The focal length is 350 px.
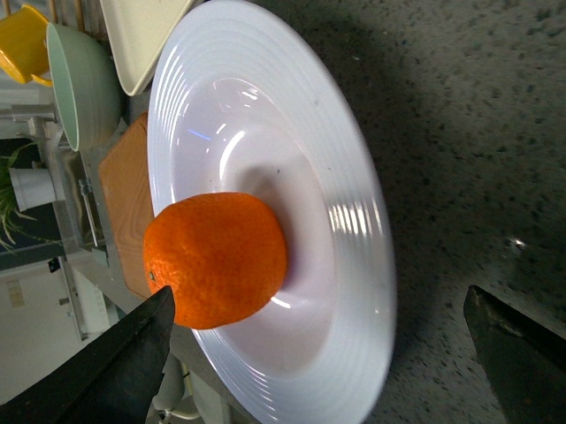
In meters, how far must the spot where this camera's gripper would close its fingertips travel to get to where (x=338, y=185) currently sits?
0.04

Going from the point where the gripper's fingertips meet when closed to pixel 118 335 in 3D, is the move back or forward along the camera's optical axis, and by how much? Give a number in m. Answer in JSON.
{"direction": "back", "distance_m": 0.023}

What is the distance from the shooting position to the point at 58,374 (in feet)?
0.22

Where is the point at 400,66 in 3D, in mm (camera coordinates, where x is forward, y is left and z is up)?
(121, -40, 52)

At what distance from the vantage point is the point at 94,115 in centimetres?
35.8

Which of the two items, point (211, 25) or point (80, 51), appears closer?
point (211, 25)

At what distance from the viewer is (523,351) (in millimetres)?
80

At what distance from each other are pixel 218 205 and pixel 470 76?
11.6 centimetres

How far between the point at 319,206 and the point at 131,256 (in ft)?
1.31

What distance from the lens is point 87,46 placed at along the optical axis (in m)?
0.35

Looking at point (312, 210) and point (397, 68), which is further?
point (312, 210)

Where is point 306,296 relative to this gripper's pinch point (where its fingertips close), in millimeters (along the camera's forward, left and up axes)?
(83, -4, -19)

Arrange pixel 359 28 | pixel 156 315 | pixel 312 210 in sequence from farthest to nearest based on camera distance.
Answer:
pixel 312 210 → pixel 359 28 → pixel 156 315

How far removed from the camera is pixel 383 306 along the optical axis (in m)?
0.11

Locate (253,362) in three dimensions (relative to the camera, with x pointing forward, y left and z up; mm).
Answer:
(204, 18, -85)

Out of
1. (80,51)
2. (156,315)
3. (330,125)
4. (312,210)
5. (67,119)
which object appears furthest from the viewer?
(67,119)

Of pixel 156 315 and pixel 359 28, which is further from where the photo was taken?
pixel 359 28

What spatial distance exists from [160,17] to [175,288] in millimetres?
221

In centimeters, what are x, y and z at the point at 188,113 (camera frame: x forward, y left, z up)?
(19.9, 5.4, 5.9)

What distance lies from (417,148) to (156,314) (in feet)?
0.32

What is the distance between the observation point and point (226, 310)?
0.16 metres

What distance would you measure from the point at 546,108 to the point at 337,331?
9.7 cm

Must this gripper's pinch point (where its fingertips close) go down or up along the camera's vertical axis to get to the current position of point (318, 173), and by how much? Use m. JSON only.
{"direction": "up", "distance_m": 0.037}

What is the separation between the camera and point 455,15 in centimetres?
10.4

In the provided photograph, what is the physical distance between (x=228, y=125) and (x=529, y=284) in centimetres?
15.4

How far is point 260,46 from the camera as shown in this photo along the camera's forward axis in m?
0.13

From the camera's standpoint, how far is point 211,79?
0.553 ft
